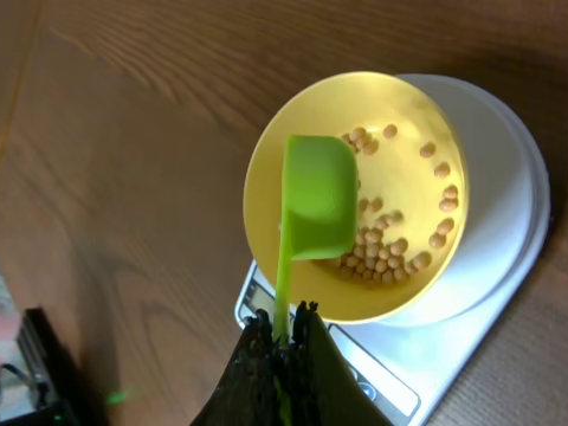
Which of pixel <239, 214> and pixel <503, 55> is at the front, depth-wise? pixel <503, 55>
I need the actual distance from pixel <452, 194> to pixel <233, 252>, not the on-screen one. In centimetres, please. 20.1
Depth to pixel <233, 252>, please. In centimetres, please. 33.9
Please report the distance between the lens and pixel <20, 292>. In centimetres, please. 64.0
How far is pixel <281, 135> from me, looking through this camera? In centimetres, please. 21.7
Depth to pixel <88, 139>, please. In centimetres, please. 52.9
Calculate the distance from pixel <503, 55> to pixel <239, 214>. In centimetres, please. 22.2
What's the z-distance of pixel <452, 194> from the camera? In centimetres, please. 19.0
